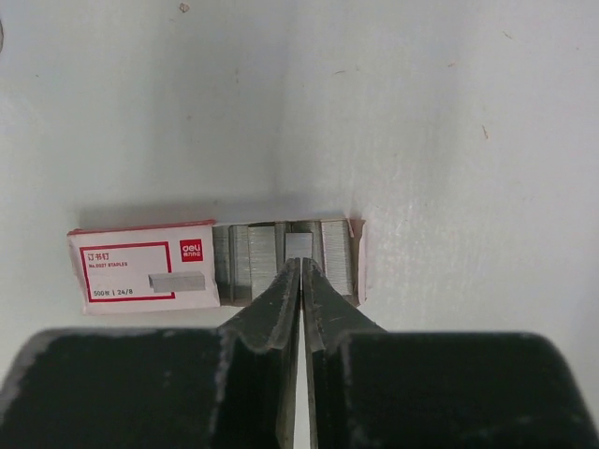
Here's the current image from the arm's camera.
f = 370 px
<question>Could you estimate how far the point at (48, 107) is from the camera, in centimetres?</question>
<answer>16.6 centimetres</answer>
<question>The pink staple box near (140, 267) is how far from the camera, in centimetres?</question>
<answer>16.2 centimetres</answer>
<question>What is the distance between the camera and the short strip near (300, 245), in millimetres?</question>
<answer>167 millimetres</answer>
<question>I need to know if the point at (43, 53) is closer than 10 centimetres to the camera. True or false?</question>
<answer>false</answer>
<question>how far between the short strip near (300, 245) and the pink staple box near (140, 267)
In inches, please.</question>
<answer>2.8 inches</answer>
